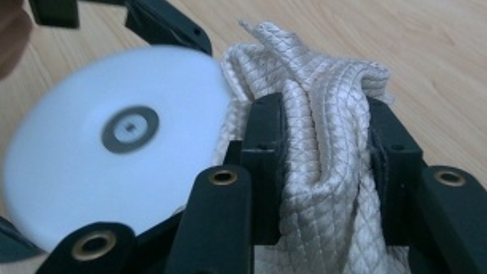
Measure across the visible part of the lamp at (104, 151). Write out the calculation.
Real size ≈ 7.2 cm
Edges: (2, 190), (226, 106)
Size in the image = sqrt((226 - 2)^2 + (190 - 106)^2) = 239 px
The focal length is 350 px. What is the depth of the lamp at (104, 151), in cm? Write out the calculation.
Distance = focal length * real size / size in the image = 350 * 7.2 / 239 = 10.5 cm
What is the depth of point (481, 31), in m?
0.31
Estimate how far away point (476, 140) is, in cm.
23.9
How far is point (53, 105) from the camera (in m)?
0.12
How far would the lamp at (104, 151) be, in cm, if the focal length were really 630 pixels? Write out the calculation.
Distance = focal length * real size / size in the image = 630 * 7.2 / 239 = 19.0 cm
